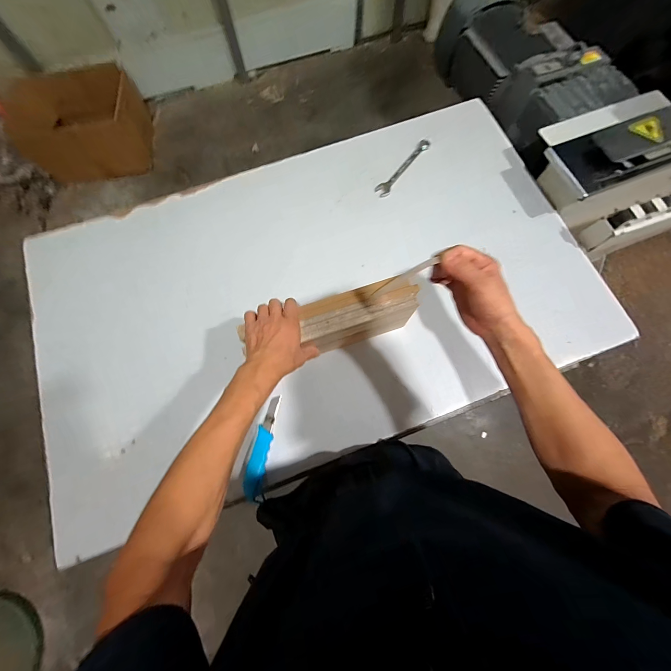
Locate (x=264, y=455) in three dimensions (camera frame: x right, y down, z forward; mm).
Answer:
(-133, 225, 544)

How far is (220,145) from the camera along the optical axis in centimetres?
193.7

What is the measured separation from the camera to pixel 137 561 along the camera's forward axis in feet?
0.88

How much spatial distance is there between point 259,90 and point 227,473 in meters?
2.71

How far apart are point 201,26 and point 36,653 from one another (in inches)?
132.55

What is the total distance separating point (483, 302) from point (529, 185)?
0.58 m

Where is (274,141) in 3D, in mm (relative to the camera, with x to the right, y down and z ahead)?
(-403, -1287, 1929)

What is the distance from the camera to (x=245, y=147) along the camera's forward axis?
1964 millimetres

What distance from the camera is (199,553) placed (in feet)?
1.02

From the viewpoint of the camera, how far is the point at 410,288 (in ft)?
1.61

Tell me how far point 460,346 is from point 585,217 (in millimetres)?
403

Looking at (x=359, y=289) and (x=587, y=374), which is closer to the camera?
(x=359, y=289)

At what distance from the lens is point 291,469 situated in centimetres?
54.3

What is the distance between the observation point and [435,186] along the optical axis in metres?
0.71

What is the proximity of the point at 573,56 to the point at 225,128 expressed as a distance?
1.86 m

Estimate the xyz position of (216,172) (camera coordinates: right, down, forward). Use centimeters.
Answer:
(-81.6, -112.1, 199.8)

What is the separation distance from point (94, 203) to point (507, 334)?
2.42 m

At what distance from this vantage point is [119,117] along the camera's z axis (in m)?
1.68

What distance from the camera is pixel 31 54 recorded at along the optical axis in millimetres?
1698

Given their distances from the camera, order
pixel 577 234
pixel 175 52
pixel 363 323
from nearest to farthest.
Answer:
pixel 363 323 → pixel 577 234 → pixel 175 52

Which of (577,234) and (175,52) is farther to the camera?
(175,52)

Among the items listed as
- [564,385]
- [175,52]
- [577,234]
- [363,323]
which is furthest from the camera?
[175,52]

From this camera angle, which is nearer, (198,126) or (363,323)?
(363,323)
